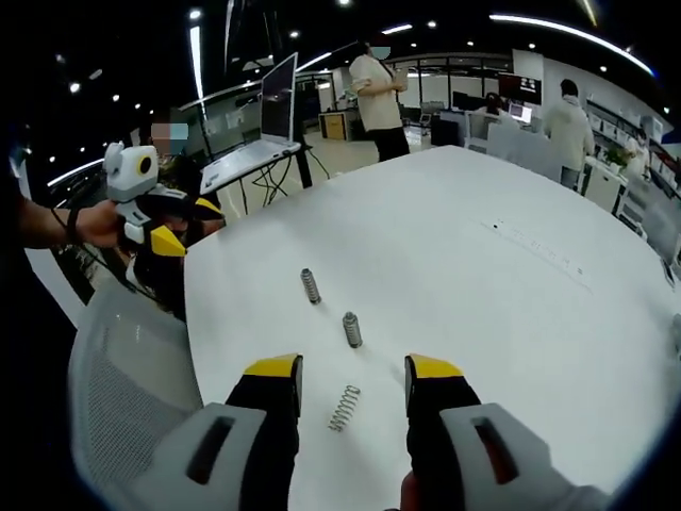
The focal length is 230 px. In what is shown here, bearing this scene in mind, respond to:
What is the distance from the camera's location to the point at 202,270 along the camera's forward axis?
410 millimetres

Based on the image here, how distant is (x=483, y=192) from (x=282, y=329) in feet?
1.93

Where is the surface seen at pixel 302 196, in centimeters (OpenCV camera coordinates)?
(-13.1, -18.0, 60.7)

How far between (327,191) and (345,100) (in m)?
5.26

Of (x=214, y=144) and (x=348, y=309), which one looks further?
(x=214, y=144)

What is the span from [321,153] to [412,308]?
4178mm

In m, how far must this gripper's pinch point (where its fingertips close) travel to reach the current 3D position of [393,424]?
0.12

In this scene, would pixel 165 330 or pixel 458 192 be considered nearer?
pixel 165 330

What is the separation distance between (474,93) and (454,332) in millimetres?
6277

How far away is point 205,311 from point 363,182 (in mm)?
522

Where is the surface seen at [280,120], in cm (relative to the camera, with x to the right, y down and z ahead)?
(-18.0, -36.4, 48.7)

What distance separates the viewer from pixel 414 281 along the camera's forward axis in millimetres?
321

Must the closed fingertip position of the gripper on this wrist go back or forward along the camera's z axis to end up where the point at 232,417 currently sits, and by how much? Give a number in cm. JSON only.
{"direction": "back", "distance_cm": 7.3}

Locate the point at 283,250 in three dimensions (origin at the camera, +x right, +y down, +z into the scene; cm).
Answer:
(-12.6, -1.9, 42.0)

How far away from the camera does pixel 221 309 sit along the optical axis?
0.32 meters

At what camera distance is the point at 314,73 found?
434.4cm

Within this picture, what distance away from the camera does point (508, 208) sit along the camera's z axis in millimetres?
451

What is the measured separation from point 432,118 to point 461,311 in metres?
4.99

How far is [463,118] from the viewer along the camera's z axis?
332.6 cm

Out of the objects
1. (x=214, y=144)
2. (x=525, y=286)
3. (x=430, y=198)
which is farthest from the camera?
(x=214, y=144)

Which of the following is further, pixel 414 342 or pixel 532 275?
pixel 532 275

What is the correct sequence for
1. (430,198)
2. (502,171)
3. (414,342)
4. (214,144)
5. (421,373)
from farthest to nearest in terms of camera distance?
(214,144) → (502,171) → (430,198) → (414,342) → (421,373)

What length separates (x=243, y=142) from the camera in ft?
15.43

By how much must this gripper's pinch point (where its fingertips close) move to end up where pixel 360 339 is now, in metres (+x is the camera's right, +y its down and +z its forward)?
(0.008, 0.028, 0.121)

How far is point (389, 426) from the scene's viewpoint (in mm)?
177

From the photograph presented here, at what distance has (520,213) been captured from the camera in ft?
1.40

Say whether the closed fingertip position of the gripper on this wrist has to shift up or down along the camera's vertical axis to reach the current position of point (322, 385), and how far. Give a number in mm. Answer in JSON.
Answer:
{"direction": "down", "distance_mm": 77}
